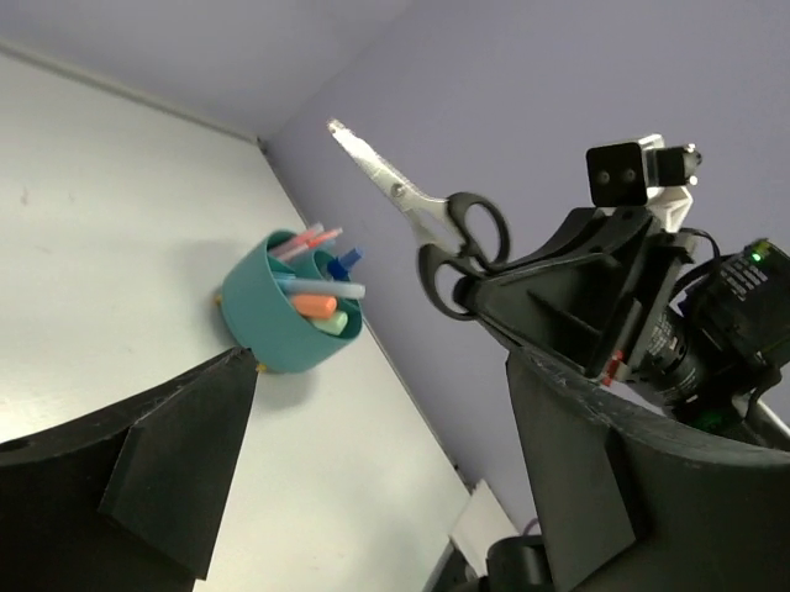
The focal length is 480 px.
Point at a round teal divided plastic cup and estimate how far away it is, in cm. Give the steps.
Position in the image: (262, 320)
Edge pixels: (241, 261), (326, 357)
Size in pixels = √((326 − 241)² + (357 − 261)²) = 128 px
True size ≈ 13.4 cm
Distance = focal length × true size ÷ size in pixels = 480 × 13.4 ÷ 128 = 50.2 cm
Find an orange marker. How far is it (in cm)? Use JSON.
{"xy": [311, 305], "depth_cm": 46.8}
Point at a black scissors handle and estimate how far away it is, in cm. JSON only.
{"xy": [432, 258], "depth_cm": 21.2}
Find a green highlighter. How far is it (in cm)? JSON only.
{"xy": [333, 326], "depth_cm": 47.5}
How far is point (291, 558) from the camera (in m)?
0.42
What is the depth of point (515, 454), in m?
0.79
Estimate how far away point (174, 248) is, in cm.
52.7
